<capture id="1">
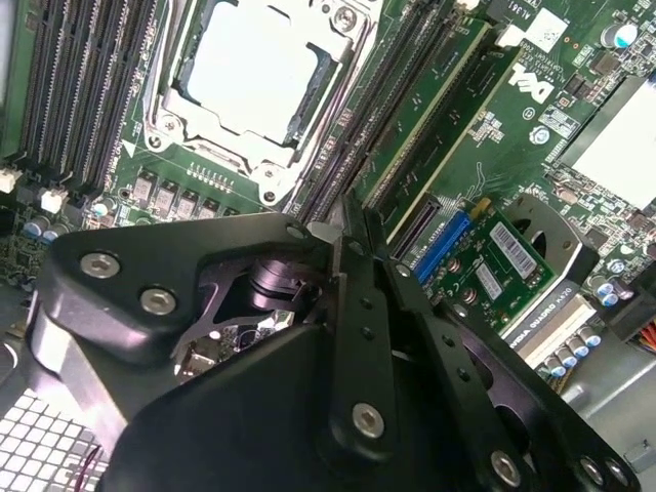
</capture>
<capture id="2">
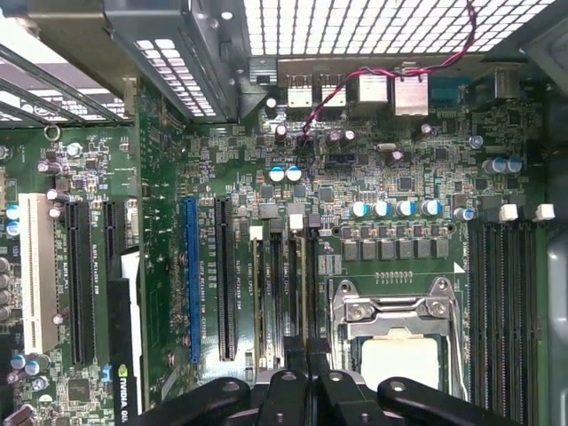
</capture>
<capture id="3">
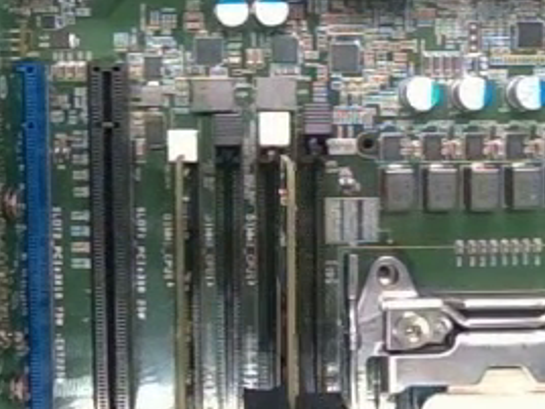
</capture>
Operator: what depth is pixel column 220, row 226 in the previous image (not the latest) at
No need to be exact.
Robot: Pixel column 220, row 226 in the previous image (not the latest) has a depth from the camera of 19 cm.
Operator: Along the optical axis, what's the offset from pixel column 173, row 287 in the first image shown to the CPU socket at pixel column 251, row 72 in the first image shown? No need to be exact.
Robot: The additional distance from the camera to the CPU socket at pixel column 251, row 72 in the first image shown, beyond pixel column 173, row 287 in the first image shown, is 8 cm.
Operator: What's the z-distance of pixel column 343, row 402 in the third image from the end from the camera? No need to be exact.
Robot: The distance between the camera and pixel column 343, row 402 in the third image from the end comes out to 7 cm.
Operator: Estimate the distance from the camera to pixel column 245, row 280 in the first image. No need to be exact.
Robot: Pixel column 245, row 280 in the first image lies at roughly 11 cm from the camera.
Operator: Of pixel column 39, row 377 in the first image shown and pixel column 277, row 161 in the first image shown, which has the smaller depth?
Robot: For pixel column 39, row 377 in the first image shown versus pixel column 277, row 161 in the first image shown, closer to the camera is pixel column 39, row 377 in the first image shown.
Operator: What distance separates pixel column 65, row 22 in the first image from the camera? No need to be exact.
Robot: The camera sees pixel column 65, row 22 in the first image at a depth of 16 cm.
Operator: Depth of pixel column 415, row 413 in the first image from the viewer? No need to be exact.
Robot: Pixel column 415, row 413 in the first image sits 8 cm from the camera.
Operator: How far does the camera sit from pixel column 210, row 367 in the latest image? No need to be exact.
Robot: Relative to the camera, pixel column 210, row 367 in the latest image sits at a depth of 20 cm.
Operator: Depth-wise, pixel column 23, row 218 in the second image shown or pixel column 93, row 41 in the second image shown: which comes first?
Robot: Of pixel column 23, row 218 in the second image shown and pixel column 93, row 41 in the second image shown, the shallower in depth is pixel column 93, row 41 in the second image shown.
